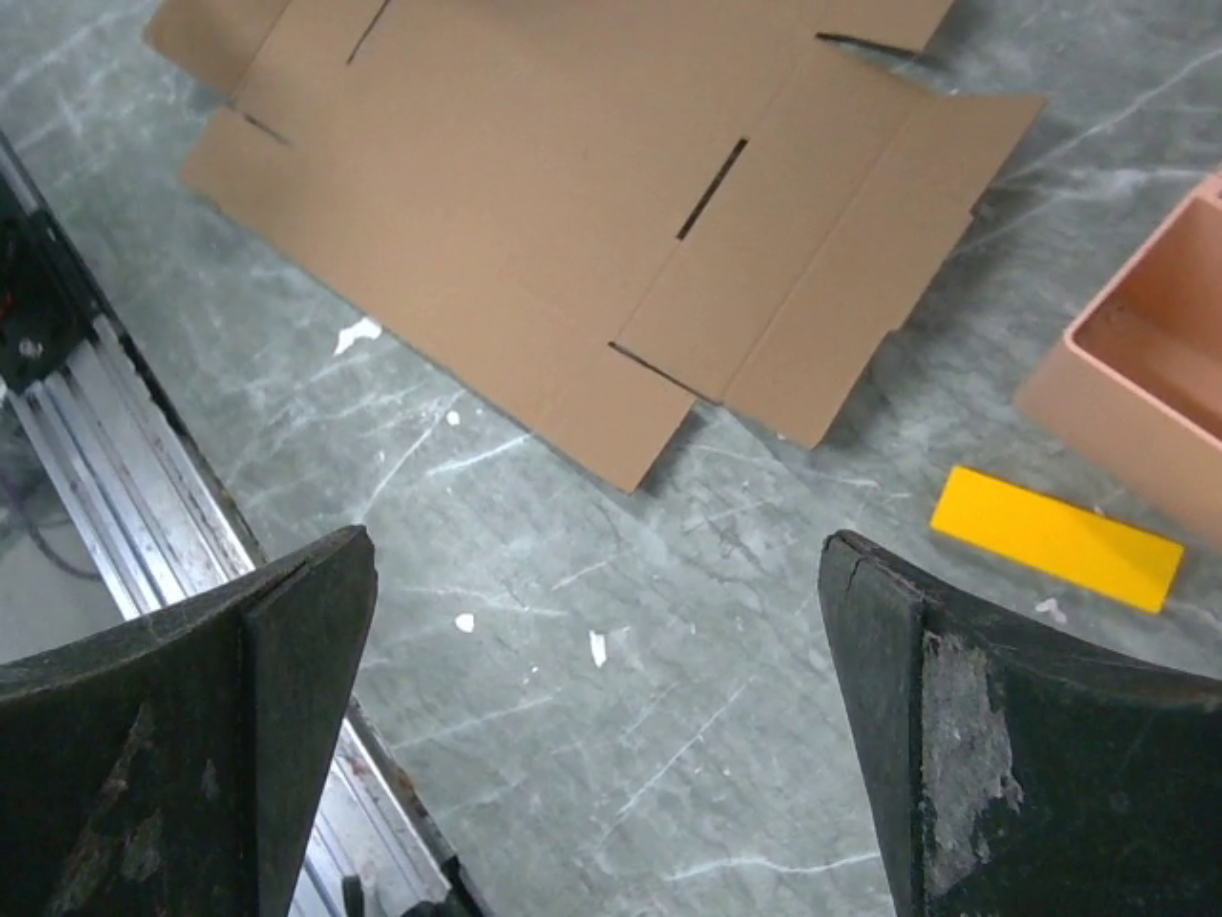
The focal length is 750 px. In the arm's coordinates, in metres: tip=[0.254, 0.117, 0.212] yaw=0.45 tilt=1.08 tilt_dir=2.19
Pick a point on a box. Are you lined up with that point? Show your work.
Box: at (1127, 386)
Where the gripper would land if it went straight down: (753, 565)
Offset right in the image ≈ 0.129 m
Offset up in the image ≈ 0.052 m
Image right, in the arm's axes = (cos(yaw), sin(yaw)) = (cos(0.45), sin(0.45)) = (0.900, 0.435)
Image up, in the arm's axes = (-sin(yaw), cos(yaw)) = (-0.435, 0.900)
Move = offset right × image right + offset up × image up = 0.129 × (0.900, 0.435) + 0.052 × (-0.435, 0.900) = (0.093, 0.103) m
Goal = tip + move = (0.254, 0.117) + (0.093, 0.103) = (0.347, 0.220) m
Distance to move = √(0.093² + 0.103²) = 0.139 m
Lined up (within 0.02 m)? 0.139 ≥ 0.02, so no
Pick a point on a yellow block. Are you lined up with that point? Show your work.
Yellow block: at (1121, 562)
Where the gripper would land if it went straight down: (753, 565)
Offset right in the image ≈ 0.143 m
Offset up in the image ≈ 0.000 m
Image right, in the arm's axes = (cos(yaw), sin(yaw)) = (cos(0.45), sin(0.45)) = (0.900, 0.435)
Image up, in the arm's axes = (-sin(yaw), cos(yaw)) = (-0.435, 0.900)
Move = offset right × image right + offset up × image up = 0.143 × (0.900, 0.435) + 0.000 × (-0.435, 0.900) = (0.129, 0.062) m
Goal = tip + move = (0.254, 0.117) + (0.129, 0.062) = (0.383, 0.179) m
Distance to move = √(0.129² + 0.062²) = 0.143 m
Lined up (within 0.02 m)? 0.143 ≥ 0.02, so no
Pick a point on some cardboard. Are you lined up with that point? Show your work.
Cardboard: at (625, 209)
Where the gripper would land if it went straight down: (753, 565)
Offset right in the image ≈ -0.061 m
Offset up in the image ≈ 0.183 m
Image right, in the arm's axes = (cos(yaw), sin(yaw)) = (cos(0.45), sin(0.45)) = (0.900, 0.435)
Image up, in the arm's axes = (-sin(yaw), cos(yaw)) = (-0.435, 0.900)
Move = offset right × image right + offset up × image up = -0.061 × (0.900, 0.435) + 0.183 × (-0.435, 0.900) = (-0.135, 0.138) m
Goal = tip + move = (0.254, 0.117) + (-0.135, 0.138) = (0.119, 0.255) m
Distance to move = √((-0.135)² + 0.138²) = 0.193 m
Lined up (within 0.02 m)? 0.193 ≥ 0.02, so no
